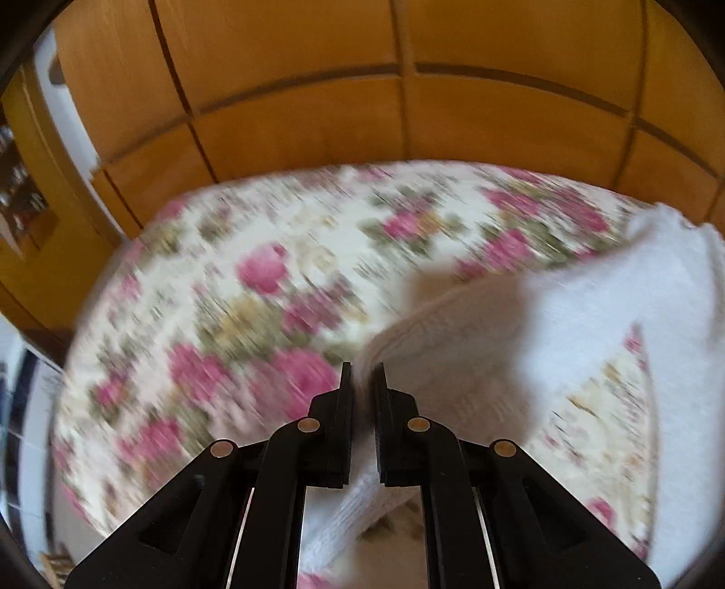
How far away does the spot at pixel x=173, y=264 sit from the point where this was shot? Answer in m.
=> It's about 0.292m away.
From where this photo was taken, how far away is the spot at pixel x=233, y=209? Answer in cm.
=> Looks like 33.8cm.
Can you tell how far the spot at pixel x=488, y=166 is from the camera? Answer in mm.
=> Around 346mm.
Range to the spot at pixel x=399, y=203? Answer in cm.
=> It's about 29.3cm away.
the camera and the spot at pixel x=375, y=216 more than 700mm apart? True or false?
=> False
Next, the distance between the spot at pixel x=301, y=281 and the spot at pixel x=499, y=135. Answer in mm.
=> 374mm or so.
